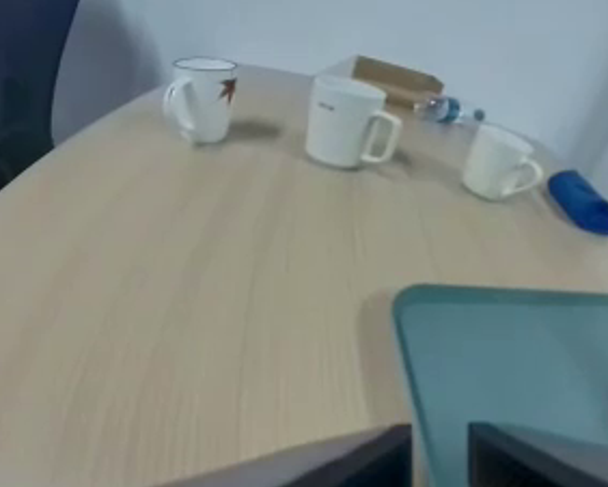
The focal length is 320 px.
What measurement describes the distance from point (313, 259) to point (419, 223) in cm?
13.8

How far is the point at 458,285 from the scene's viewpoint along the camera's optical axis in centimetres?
24.2

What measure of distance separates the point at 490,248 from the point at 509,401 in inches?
7.55

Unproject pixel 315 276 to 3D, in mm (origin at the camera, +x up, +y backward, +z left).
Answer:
(-26, -259, -9)

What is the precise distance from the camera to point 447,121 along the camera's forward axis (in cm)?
72.2

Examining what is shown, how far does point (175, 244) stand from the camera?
10.84 inches

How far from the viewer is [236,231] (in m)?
0.296

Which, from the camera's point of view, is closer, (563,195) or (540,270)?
(540,270)

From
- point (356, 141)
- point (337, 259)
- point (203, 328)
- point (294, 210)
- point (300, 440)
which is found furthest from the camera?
point (356, 141)

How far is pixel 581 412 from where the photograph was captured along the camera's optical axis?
157 mm

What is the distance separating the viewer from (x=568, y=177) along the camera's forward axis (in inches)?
17.60

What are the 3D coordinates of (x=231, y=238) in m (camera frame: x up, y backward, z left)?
(0.005, -0.288, 0.061)

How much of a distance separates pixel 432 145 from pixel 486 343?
0.449 metres

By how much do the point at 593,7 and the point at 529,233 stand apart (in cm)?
89.7

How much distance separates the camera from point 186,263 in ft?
0.848

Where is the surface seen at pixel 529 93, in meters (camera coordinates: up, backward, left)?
(0.487, -0.788, -0.650)

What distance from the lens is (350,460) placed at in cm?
7.9

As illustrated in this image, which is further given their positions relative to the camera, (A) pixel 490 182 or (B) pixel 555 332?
(A) pixel 490 182

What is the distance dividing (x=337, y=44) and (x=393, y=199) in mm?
650

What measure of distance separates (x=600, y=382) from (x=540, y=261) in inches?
6.62

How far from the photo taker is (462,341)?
0.212 metres

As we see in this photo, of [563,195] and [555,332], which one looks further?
[563,195]

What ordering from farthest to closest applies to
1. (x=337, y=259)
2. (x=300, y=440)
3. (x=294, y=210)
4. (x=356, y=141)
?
(x=356, y=141) → (x=294, y=210) → (x=337, y=259) → (x=300, y=440)
